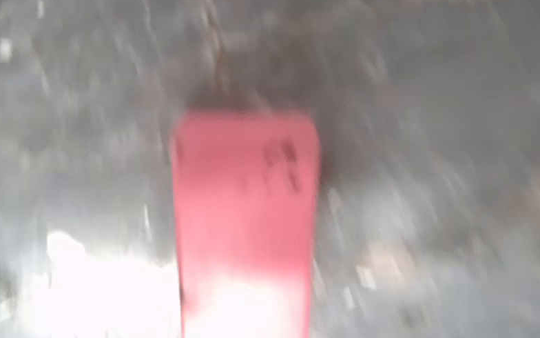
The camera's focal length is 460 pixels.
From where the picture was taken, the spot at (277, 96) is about 10.0 centimeters away.
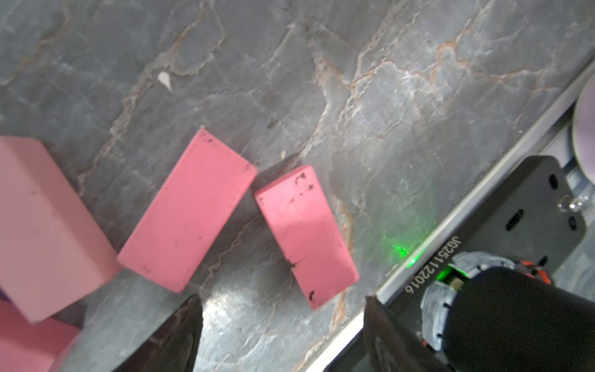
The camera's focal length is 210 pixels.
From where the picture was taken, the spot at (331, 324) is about 12.0 centimeters away.
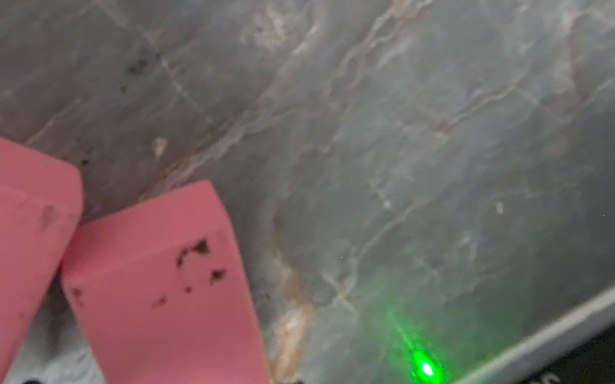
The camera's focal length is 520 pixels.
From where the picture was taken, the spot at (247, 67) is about 8.8 centimeters away.
